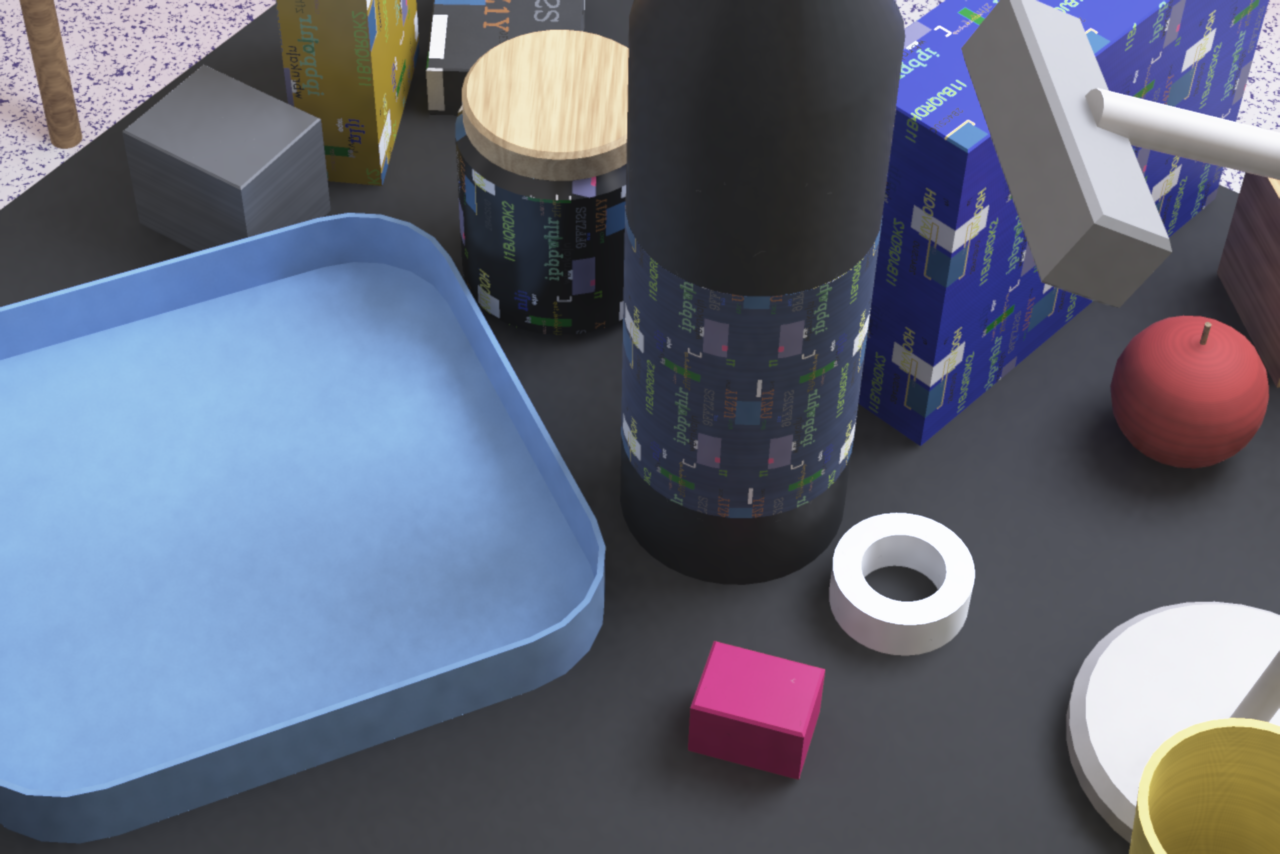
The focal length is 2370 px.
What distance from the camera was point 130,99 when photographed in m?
2.14

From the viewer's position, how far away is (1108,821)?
32.38 inches

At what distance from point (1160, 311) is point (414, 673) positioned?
0.36 m

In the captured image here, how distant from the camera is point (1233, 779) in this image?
741 mm

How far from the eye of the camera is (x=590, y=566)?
89.7cm

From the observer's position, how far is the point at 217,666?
2.832ft

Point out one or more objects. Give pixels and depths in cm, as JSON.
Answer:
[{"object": "jar", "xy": [545, 181], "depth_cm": 91.7}]

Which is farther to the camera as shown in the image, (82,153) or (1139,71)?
(82,153)

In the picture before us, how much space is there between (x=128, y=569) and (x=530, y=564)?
15.1 centimetres

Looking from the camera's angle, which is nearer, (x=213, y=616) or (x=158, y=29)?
(x=213, y=616)

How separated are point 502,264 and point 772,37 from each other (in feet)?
0.86

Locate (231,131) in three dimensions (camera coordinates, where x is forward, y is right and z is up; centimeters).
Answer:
(98.1, -17.0, 12.3)

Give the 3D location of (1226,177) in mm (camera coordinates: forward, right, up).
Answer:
(2095, 519, 221)

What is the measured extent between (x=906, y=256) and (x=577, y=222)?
132 mm

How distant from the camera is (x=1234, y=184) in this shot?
2089 mm

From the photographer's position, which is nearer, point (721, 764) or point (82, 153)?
point (721, 764)

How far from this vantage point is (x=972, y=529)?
0.92 metres

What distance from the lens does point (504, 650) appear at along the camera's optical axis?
2.749ft
